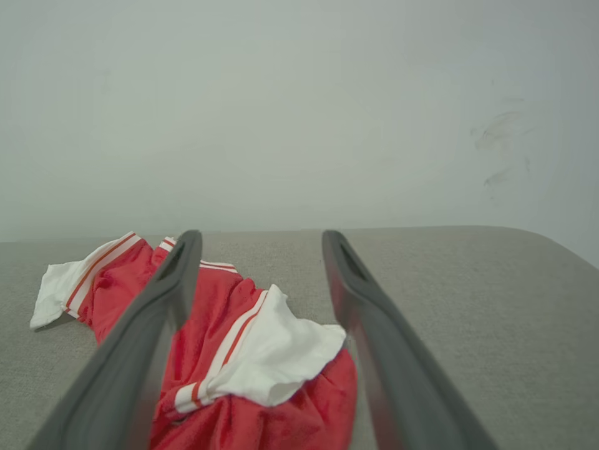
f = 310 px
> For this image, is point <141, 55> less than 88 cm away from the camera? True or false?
true
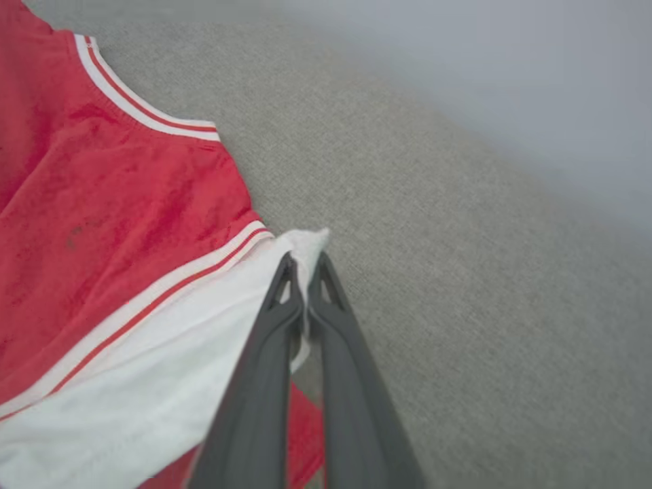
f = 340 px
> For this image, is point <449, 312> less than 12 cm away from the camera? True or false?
false
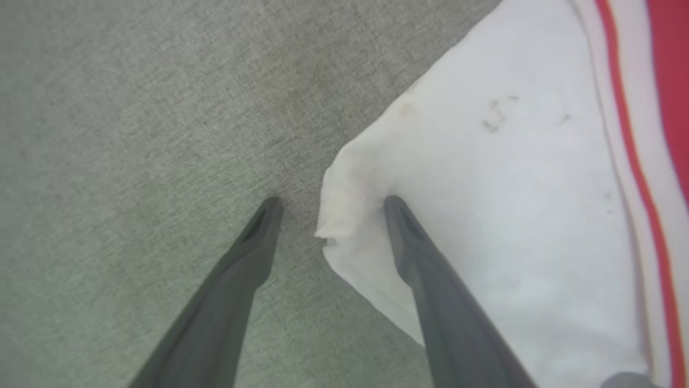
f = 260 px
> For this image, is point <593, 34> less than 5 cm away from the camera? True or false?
false
